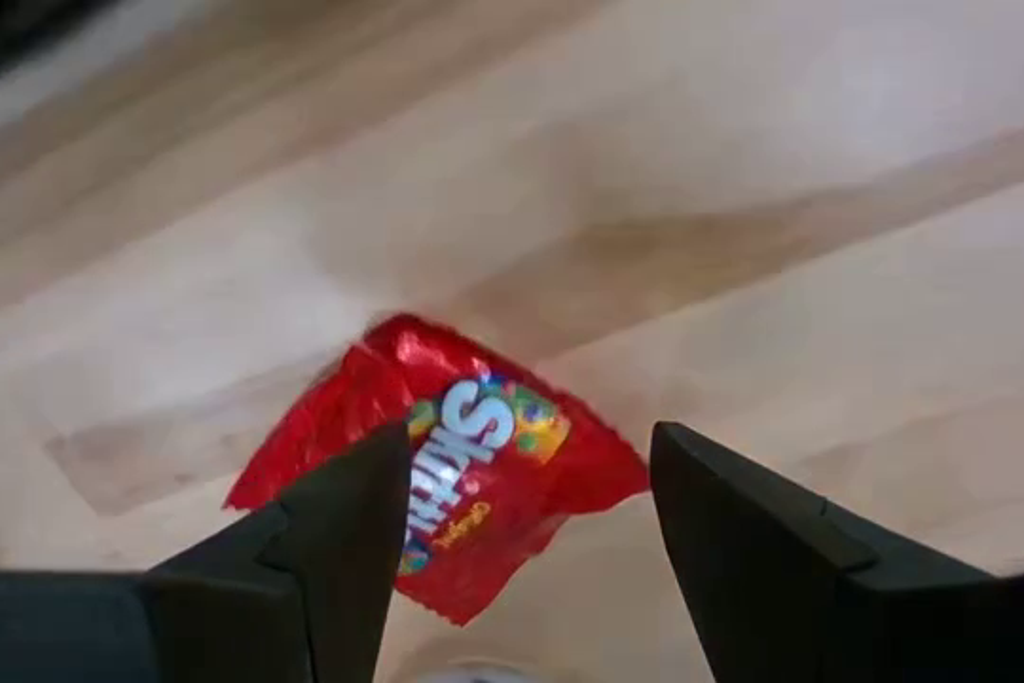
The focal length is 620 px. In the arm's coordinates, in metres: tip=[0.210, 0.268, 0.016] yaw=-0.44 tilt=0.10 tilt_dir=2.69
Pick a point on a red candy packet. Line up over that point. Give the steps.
Red candy packet: at (522, 463)
Going straight down, the gripper lands at: (539, 423)
Gap right in the image: about -0.002 m
Gap up in the image: about -0.009 m
Image right, in the arm's axes = (cos(yaw), sin(yaw)) = (cos(-0.44), sin(-0.44)) = (0.905, -0.426)
Image up, in the arm's axes = (-sin(yaw), cos(yaw)) = (0.426, 0.905)
Move = gap right * image right + gap up * image up = -0.002 * (0.905, -0.426) + (-0.009) * (0.426, 0.905) = (-0.006, -0.007) m
Goal = tip + move = (0.210, 0.268) + (-0.006, -0.007) = (0.204, 0.261) m
Distance to move = sqrt((-0.006)^2 + (-0.007)^2) = 0.009 m
Lined up already (within 0.02 m)? 0.009 < 0.02, so yes
